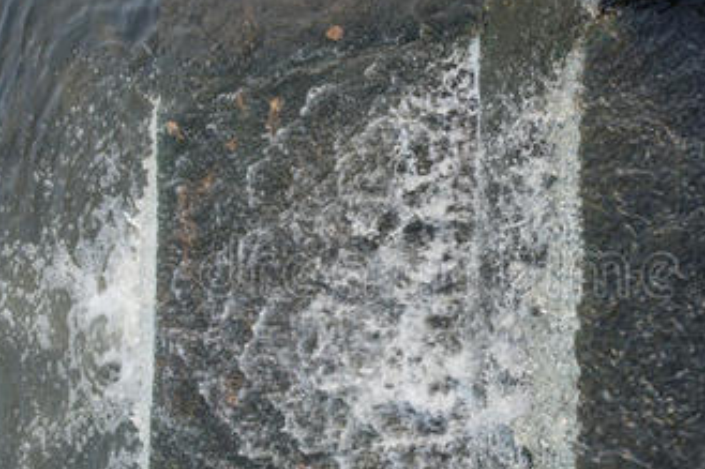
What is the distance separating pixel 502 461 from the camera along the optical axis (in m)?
3.87

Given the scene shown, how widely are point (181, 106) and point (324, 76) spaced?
0.85m

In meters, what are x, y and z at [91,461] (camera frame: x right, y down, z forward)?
(-1.25, 1.09, 5.49)

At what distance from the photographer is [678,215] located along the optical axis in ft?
10.4

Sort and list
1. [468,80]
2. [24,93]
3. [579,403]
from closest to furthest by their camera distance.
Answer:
[579,403], [468,80], [24,93]

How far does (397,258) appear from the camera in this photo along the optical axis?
420cm

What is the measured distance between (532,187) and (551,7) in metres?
0.59

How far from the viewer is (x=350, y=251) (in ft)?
14.2

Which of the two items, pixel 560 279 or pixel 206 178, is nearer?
pixel 560 279

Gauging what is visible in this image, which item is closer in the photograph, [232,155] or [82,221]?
[232,155]

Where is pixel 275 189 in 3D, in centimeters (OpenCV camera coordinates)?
(-31, -18, 453)

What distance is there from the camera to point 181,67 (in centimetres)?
503

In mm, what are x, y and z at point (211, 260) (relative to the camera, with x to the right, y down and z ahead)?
(-587, 108, 4748)

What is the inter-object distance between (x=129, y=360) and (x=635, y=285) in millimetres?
2759

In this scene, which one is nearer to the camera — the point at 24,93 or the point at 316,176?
the point at 316,176

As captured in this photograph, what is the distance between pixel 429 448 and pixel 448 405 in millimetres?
183

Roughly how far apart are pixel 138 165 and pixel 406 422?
1.90m

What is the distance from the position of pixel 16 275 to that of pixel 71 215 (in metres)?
0.62

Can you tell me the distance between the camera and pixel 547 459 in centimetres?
364

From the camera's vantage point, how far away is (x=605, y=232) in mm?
3382

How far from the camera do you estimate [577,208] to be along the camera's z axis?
348 centimetres

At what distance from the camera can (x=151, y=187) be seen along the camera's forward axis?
517 cm

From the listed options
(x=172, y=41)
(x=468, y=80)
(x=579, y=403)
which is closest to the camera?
(x=579, y=403)
